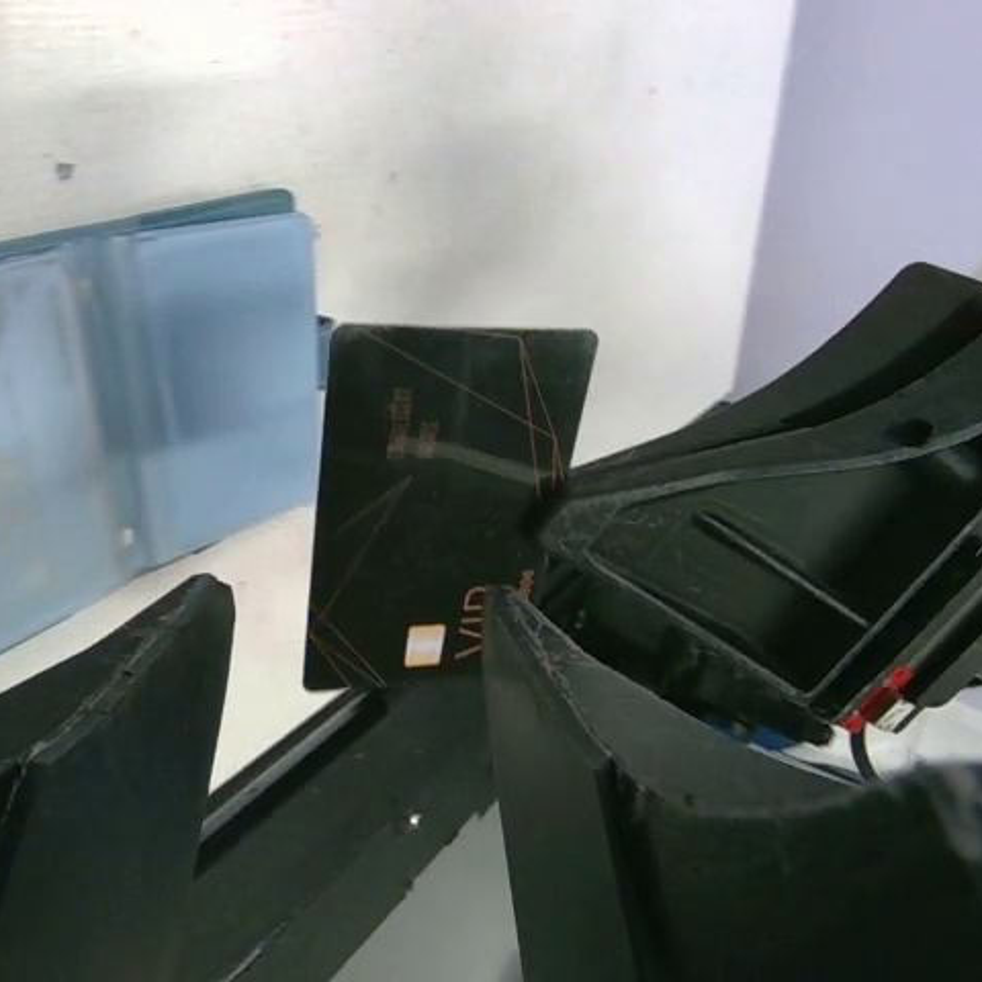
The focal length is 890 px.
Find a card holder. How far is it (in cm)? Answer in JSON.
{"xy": [33, 404], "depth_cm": 21.8}
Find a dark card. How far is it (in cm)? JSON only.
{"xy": [455, 404], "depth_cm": 16.7}
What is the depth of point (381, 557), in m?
0.180
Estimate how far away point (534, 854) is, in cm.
9.7
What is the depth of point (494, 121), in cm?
35.4
